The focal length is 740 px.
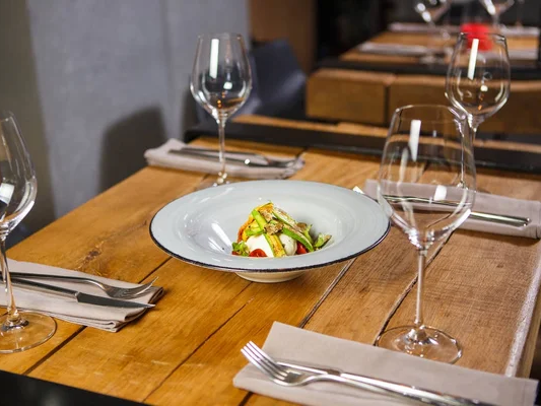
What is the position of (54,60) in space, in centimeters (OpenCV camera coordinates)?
(-68, -45, 231)

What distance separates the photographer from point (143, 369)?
0.78 m

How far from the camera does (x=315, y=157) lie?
1.46 metres

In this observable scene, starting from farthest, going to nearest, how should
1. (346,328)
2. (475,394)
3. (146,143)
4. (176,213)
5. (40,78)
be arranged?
1. (146,143)
2. (40,78)
3. (176,213)
4. (346,328)
5. (475,394)

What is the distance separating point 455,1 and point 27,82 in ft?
7.82

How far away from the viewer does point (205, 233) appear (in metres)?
1.04

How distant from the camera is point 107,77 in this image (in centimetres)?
256

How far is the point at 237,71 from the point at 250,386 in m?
0.65

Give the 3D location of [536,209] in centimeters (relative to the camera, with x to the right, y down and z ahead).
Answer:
(41, 1, 113)

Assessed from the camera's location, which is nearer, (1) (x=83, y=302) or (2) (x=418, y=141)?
(2) (x=418, y=141)

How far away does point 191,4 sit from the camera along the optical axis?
3033 millimetres

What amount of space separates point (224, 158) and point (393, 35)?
81.4 inches

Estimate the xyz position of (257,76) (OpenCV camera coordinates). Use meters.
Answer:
(-0.05, -0.47, 2.75)

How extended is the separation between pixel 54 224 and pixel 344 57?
1.77 m

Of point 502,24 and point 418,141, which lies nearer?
point 418,141

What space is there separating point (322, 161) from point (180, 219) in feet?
1.58

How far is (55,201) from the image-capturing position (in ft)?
7.87

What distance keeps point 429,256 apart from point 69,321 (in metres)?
0.49

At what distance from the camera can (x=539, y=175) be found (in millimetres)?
1348

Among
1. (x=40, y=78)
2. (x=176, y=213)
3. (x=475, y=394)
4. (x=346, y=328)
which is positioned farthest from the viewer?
(x=40, y=78)

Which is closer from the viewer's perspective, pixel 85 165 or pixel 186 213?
pixel 186 213

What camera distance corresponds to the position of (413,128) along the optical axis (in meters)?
0.73

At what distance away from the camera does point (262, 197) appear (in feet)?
3.73
